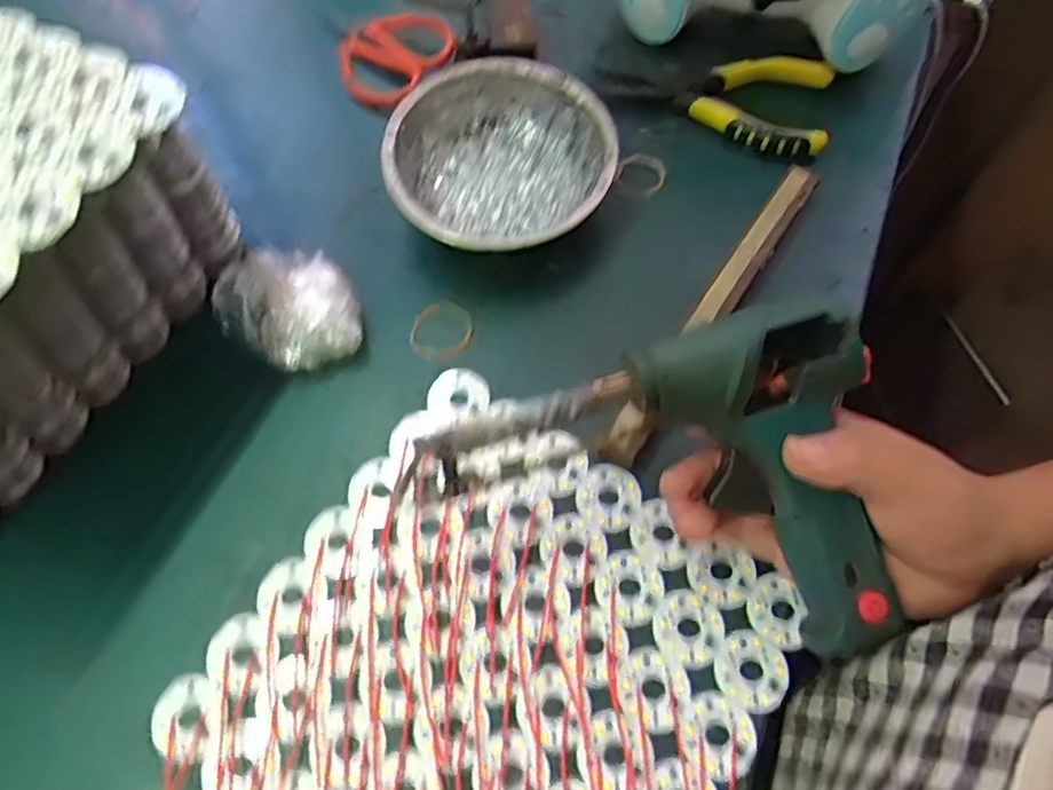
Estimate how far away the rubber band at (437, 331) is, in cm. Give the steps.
Edges: (409, 331), (474, 331)
Physical size across the line of sight ≈ 3.5 cm
Apparent size = 474 − 409 = 65 px
Focal length ≈ 680 px
Depth = focal length × physical size ÷ apparent size = 680 × 3.5 ÷ 65 = 36.6 cm
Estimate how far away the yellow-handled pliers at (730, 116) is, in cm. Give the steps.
Edges: (598, 91), (834, 73)
Physical size across the line of sight ≈ 15.4 cm
Apparent size = √((834 − 598)² + (91 − 73)²) = 237 px
Depth = focal length × physical size ÷ apparent size = 680 × 15.4 ÷ 237 = 44.2 cm
